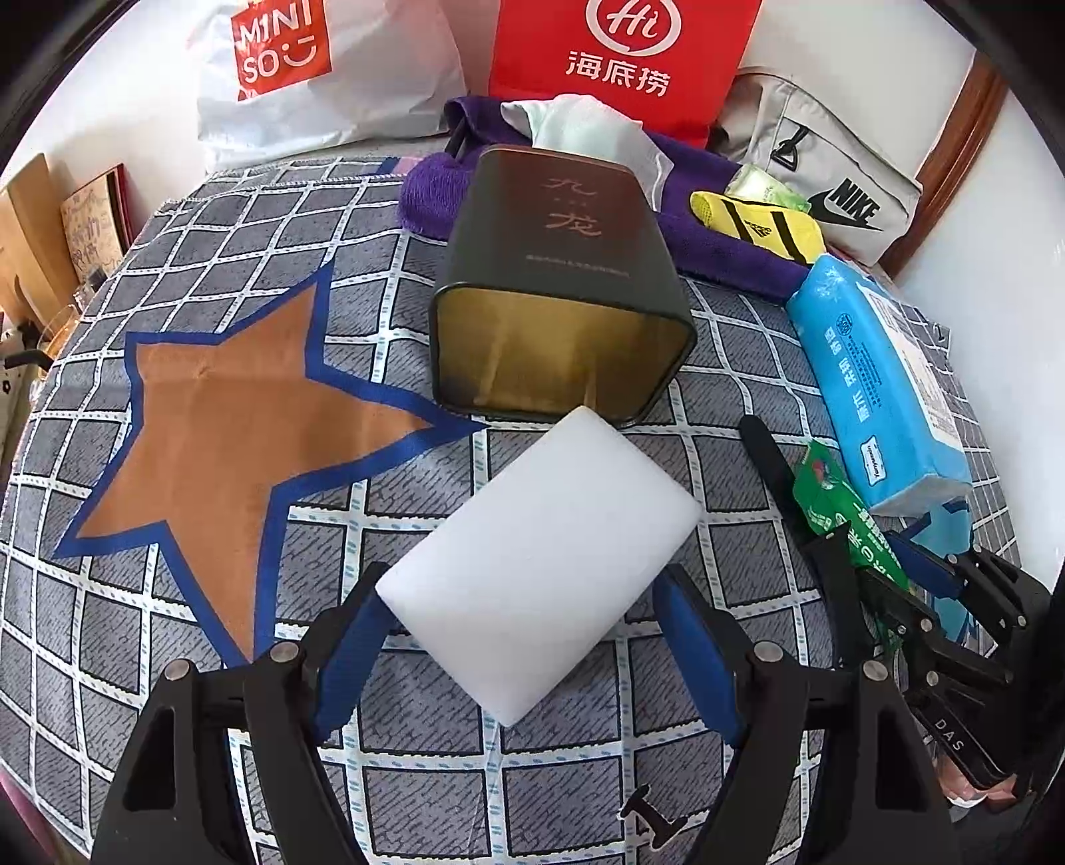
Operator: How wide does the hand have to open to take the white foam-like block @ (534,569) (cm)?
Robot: Approximately 4.8 centimetres.
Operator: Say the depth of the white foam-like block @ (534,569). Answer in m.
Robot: Its depth is about 0.097 metres.
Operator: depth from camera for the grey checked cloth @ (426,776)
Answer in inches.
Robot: Close to 3.7 inches.
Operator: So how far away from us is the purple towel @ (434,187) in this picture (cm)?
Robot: Depth: 17.4 centimetres.
